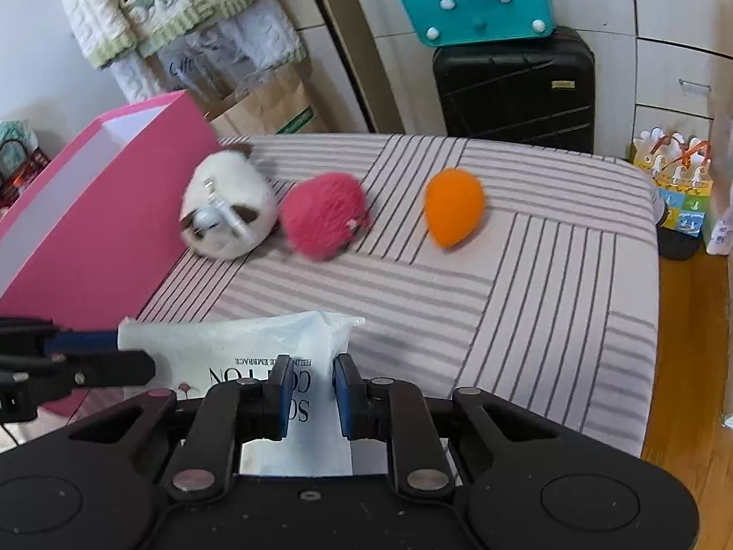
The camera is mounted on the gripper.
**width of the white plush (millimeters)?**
70 mm

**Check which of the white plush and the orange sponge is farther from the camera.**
It's the white plush.

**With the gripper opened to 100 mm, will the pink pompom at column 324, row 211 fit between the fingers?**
Yep

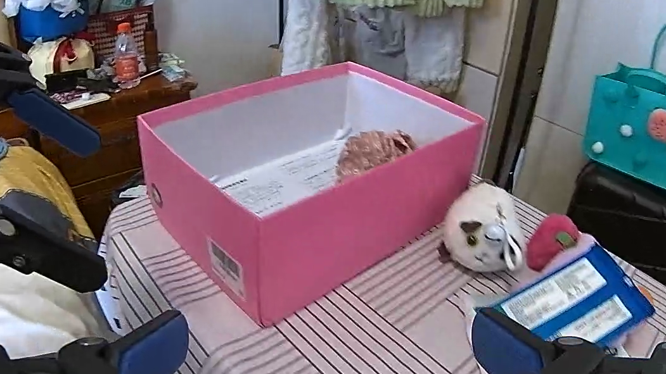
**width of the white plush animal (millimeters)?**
68 mm

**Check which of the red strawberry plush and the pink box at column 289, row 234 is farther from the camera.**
It's the red strawberry plush.

